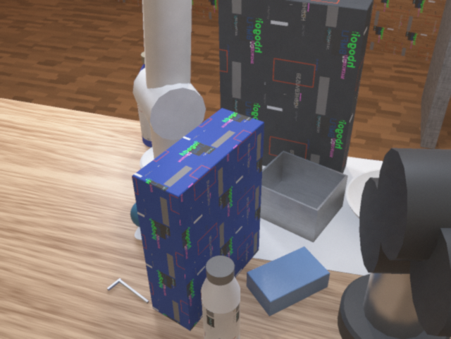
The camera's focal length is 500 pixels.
Question: How far into the scene is the hex key at (x=128, y=288), counting from the camera in cm? Roughly is fine. Digits only.
Answer: 66

Question: Any idea how far the box at (x=287, y=280) is from the hex key at (x=128, y=288) in cm? Roughly is fine. Digits only.
Answer: 21

Question: Seen from the camera, which is farther off, the bin at (x=304, y=189) or the box at (x=287, y=280)?
Answer: bin

Question: At what distance from the camera does the surface at (x=115, y=32) appear in cm? Roughly is fine. Digits only.
Answer: 341

Question: Estimate the distance that separates the bin at (x=304, y=189) and the surface at (x=87, y=91). (in cm) Roughly is fine. Digits only.
Answer: 217

Question: Tell me if the surface at (x=87, y=91) is beyond 200 cm from the camera. Reply YES or NO.
Answer: YES

Question: Give me the depth of the surface at (x=269, y=87). (in cm) Roughly is fine. Digits only.
Answer: 78

